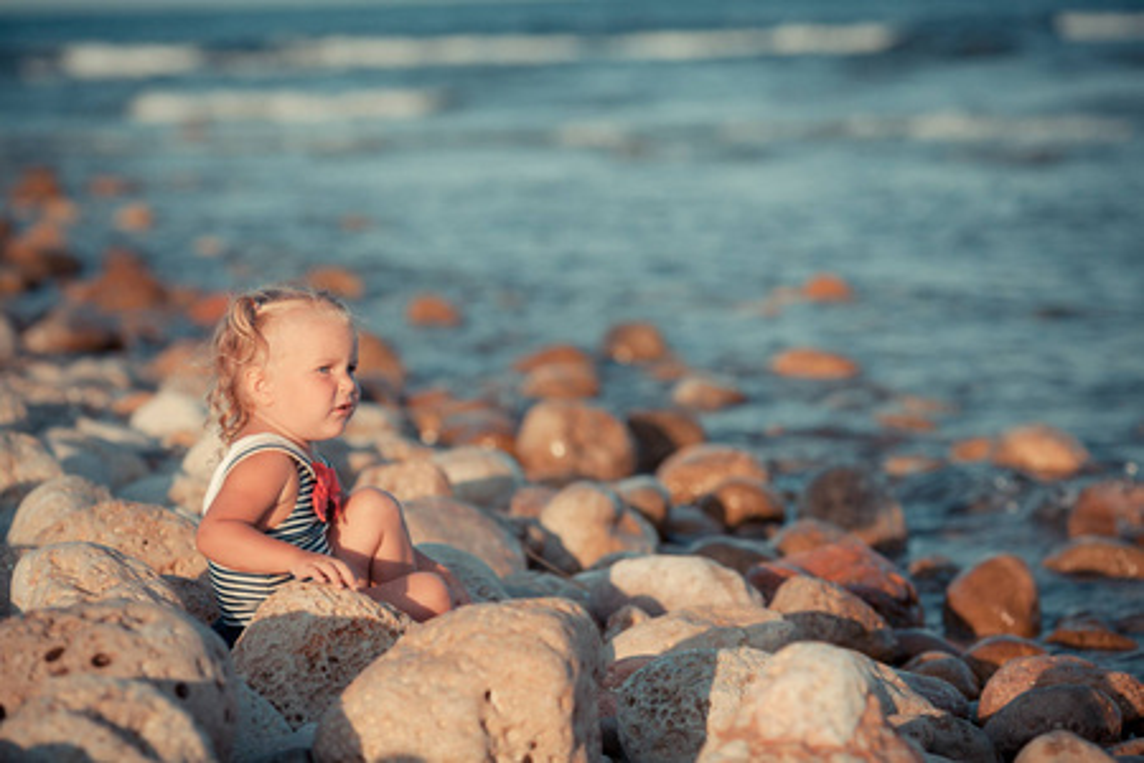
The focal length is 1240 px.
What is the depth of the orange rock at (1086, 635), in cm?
483.6
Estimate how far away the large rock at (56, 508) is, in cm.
402.3
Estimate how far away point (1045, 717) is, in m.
3.494
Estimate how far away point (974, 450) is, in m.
7.188
